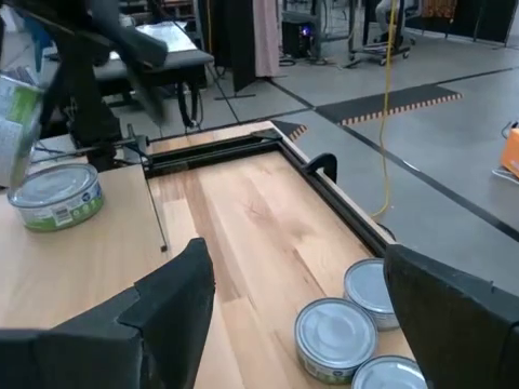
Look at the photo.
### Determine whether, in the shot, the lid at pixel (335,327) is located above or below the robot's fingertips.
Below.

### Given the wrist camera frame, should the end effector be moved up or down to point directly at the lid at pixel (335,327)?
down

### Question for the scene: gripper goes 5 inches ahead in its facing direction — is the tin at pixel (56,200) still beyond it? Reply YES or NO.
YES.

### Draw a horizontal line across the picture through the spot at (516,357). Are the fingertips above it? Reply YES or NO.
YES.

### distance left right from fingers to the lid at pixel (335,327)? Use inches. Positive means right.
+2.3

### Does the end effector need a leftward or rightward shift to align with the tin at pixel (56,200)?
left

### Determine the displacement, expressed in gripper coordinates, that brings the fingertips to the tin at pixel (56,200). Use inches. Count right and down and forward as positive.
[-8.4, +2.5, +8.4]

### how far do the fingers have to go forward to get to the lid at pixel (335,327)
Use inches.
8.0

